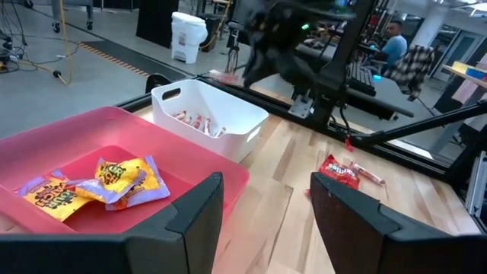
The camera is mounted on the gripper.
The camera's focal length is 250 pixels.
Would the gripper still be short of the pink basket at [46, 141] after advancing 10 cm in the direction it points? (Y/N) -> Y
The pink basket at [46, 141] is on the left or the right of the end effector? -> Left
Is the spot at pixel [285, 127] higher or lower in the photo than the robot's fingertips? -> Higher
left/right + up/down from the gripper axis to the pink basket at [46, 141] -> Left by 26.9 cm / down by 5.4 cm
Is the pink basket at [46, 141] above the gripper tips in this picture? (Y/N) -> Y
